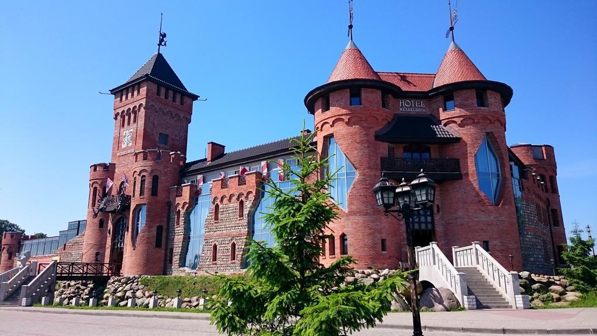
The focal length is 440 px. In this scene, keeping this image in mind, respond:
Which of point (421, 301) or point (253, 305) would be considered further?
point (421, 301)

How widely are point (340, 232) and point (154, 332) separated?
12388 mm

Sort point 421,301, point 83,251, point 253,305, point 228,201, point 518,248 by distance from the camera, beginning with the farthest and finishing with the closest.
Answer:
point 83,251
point 228,201
point 518,248
point 421,301
point 253,305

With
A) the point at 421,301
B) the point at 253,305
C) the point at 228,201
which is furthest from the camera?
the point at 228,201

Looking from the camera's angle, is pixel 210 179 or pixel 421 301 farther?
pixel 210 179

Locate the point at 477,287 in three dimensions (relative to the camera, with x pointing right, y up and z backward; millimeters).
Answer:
(7529, -5032, -18438)

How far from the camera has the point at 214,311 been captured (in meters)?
8.41

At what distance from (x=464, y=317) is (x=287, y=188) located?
675 inches

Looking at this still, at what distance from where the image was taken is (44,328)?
15.3m

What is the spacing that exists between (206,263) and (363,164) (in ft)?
47.5

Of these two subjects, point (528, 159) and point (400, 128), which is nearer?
point (400, 128)

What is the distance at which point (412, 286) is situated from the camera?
355 inches

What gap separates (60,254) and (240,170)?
22.0 m

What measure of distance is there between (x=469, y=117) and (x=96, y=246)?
103ft

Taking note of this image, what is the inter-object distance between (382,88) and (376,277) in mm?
10953

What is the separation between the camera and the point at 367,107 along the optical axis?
2531 centimetres

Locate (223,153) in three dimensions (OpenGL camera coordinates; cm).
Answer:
(-667, 132, -3909)

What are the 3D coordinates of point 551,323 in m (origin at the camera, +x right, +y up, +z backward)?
(7.29, -4.47, -12.62)

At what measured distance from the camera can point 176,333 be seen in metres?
13.4

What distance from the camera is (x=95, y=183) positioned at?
39094 millimetres

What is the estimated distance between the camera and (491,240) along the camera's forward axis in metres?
23.7

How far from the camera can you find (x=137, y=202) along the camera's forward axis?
34.6 m

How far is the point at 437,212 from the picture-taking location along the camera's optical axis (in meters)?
25.2
